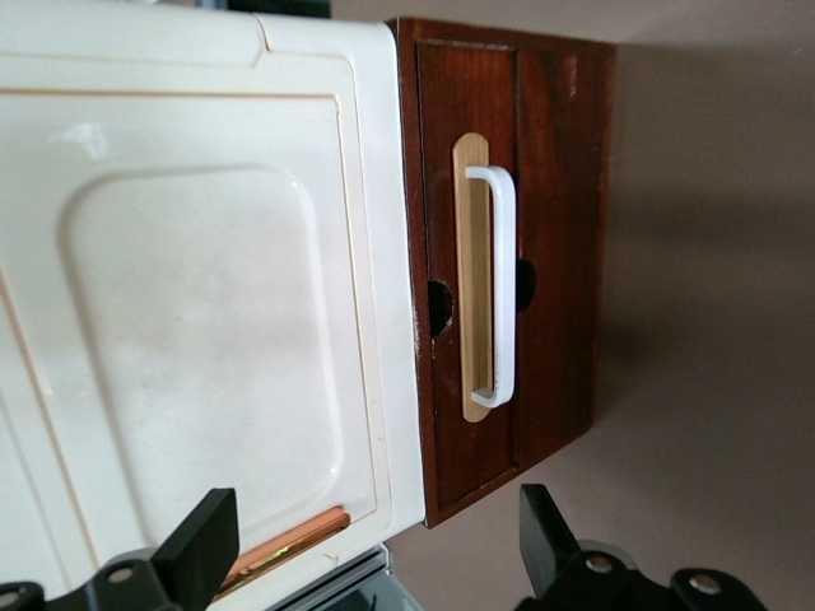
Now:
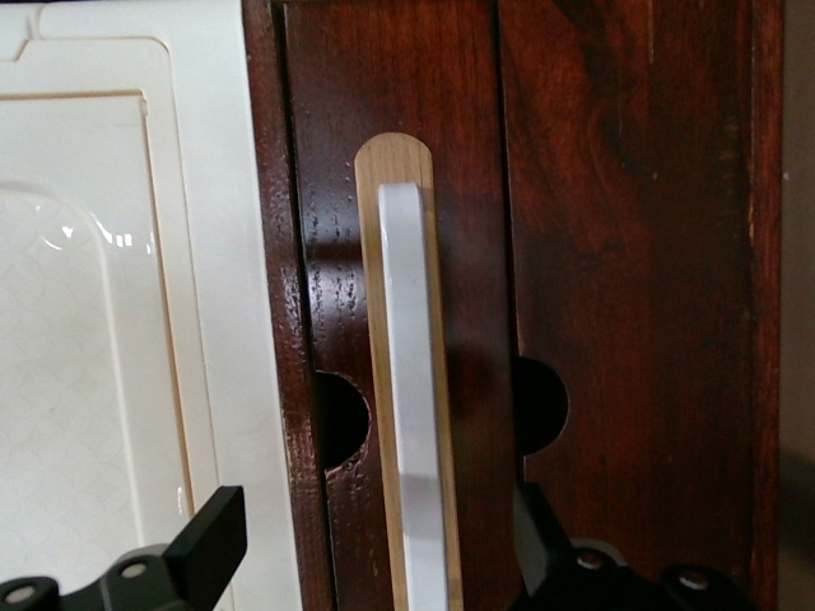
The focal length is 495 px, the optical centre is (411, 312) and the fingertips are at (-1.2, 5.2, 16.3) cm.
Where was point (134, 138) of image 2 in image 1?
[331, 129]
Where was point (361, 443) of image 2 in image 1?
[448, 319]
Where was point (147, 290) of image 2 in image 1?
[338, 238]
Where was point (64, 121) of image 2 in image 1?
[286, 115]
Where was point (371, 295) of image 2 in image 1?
[459, 230]
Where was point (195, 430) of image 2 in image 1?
[365, 328]
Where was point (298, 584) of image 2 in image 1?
[417, 410]
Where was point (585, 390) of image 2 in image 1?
[543, 273]
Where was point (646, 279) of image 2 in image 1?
[566, 213]
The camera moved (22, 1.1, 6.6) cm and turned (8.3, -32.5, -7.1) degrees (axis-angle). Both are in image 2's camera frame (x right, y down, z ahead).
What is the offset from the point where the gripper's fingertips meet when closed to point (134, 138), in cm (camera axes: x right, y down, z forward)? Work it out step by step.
Same point in image 1: (331, 129)
Lens distortion: small
Without the rotation = (331, 129) rotated by (-8.3, 32.5, 7.1) degrees = (642, 206)
Disparity in x = 642 - 134 = 508 px
Pixels from centre = 642 - 411 = 231 px
Depth = (focal length * move right - pixels from centre * move ahead) / disparity = (495 * 22 - 231 * 6.6) / 508 = (10890 - 1524.6) / 508 = 9365.4 / 508 = 18.4 cm
Right of the camera = (x - centre x) * depth / focal length = (134 - 411) * 18.4 / 495 = -10.3 cm
Down from the camera = (y - centre y) * depth / focal length = (138 - 312) * 18.4 / 495 = -6.5 cm
From the fingertips = (right, down, depth) - fingertips = (-10.3, -6.5, 18.4) - (-1.2, 5.2, 16.3) = (-9.1, -11.7, 2.1) cm
Between the fingers? no
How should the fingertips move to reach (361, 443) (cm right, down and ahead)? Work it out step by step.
Same point in image 1: (448, 319)
Lens distortion: small
Without the rotation = (448, 319) rotated by (-8.3, 32.5, 7.1) degrees = (777, 431)
Disparity in x = 777 - 361 = 416 px
Pixels from centre = 777 - 411 = 366 px
Depth = (focal length * move right - pixels from centre * move ahead) / disparity = (495 * 22 - 366 * 6.6) / 416 = (10890 - 2415.6) / 416 = 8474.4 / 416 = 20.4 cm
Right of the camera = (x - centre x) * depth / focal length = (361 - 411) * 20.4 / 495 = -2.1 cm
Down from the camera = (y - centre y) * depth / focal length = (443 - 312) * 20.4 / 495 = 5.4 cm
From the fingertips = (right, down, depth) - fingertips = (-2.1, 5.4, 20.4) - (-1.2, 5.2, 16.3) = (-0.9, 0.2, 4.1) cm
Between the fingers? no
